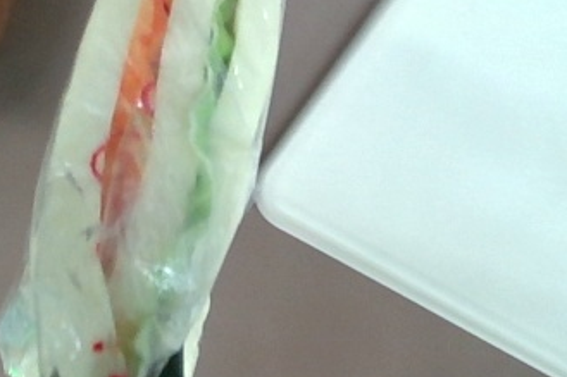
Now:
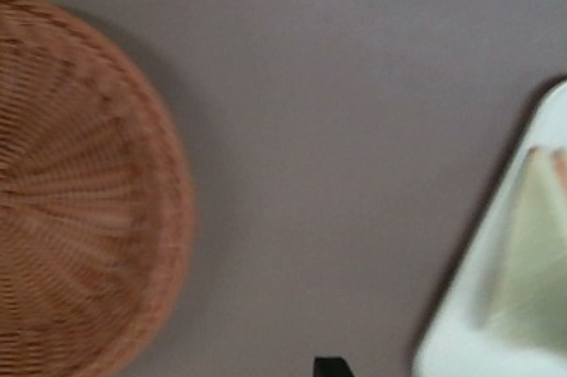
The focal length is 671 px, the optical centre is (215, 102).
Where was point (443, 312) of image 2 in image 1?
[294, 135]
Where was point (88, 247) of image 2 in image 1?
out of view
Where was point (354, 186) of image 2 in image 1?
out of view
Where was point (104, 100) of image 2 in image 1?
out of view
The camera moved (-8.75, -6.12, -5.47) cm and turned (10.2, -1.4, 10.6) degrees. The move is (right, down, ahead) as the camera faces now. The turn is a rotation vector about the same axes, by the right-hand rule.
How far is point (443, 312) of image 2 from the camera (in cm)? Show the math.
Match in image 1: (294, 135)
Lens distortion: small
Corrected for the turn = (294, 135) rotated by (-10.2, 1.4, -10.6) degrees = (329, 239)
Shift in x = 329 - 443 = -114 px
Pixels from centre = 329 - 215 = 114 px
Depth = (focal length · move right - pixels from centre · move ahead) / shift = (671 · (-8.75) - 114 · (-5.47)) / (-114) = (-5871.25 - (-623.58)) / (-114) = -5247.67 / (-114) = 46.0 cm
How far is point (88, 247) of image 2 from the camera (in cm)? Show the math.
Match in image 1: out of view, so can't triangulate
Depth by eye ≈ 44.1 cm
